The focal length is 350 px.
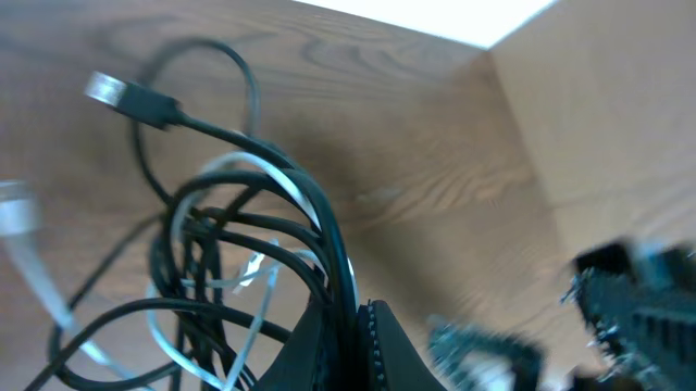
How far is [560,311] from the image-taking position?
70.1 cm

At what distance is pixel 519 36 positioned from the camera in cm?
80.2

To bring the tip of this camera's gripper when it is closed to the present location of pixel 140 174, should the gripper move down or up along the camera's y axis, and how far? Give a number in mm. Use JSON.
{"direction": "up", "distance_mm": 54}

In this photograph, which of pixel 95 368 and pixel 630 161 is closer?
pixel 95 368

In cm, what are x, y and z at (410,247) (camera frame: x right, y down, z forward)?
(8.5, 7.3, 50.4)

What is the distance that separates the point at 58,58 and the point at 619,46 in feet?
2.823

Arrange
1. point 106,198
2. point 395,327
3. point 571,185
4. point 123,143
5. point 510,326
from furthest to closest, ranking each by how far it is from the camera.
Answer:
point 571,185 → point 510,326 → point 123,143 → point 106,198 → point 395,327

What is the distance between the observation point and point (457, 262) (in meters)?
0.555

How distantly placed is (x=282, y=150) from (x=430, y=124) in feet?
1.007

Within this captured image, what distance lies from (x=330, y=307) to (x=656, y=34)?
2.706 ft

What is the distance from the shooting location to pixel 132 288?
294mm

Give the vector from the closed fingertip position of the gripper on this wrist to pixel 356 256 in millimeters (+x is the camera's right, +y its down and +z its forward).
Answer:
(8, 42, 347)

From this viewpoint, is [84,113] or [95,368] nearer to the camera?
[95,368]

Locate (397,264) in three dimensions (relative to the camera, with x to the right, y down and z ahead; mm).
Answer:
(64, 93, 479)

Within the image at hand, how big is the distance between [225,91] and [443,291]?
1.301 feet

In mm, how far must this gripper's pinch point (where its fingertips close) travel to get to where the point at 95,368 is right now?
276

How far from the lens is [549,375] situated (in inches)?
24.16

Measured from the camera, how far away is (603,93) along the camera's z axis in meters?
0.692

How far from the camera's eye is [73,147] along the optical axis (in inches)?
11.77

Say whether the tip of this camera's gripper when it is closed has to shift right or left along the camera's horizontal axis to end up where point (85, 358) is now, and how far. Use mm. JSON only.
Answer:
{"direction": "left", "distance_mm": 200}

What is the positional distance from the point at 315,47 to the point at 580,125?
22.78 inches

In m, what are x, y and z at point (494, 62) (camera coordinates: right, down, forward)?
(0.350, -0.325, 0.855)

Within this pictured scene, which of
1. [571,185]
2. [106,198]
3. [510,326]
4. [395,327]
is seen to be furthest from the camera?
[571,185]

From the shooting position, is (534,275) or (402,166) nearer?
(402,166)

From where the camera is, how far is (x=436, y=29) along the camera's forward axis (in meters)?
0.719

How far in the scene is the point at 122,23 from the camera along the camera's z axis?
0.354 m

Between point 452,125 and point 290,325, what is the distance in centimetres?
47.7
